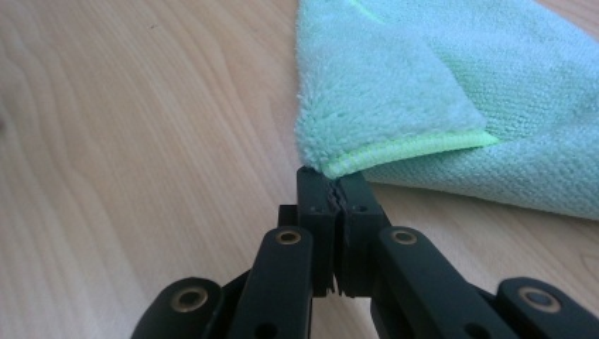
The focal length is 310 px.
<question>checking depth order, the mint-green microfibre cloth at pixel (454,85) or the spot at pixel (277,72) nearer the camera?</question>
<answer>The mint-green microfibre cloth at pixel (454,85)</answer>
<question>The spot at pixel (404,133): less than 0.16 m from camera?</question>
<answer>Yes</answer>
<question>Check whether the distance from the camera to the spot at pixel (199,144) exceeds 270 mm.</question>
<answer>No</answer>
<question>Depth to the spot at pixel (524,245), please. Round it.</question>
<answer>About 13 cm</answer>
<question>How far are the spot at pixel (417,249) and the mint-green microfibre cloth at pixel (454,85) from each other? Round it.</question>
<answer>About 9 cm</answer>
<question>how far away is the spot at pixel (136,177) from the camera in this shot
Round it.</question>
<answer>About 17 cm</answer>
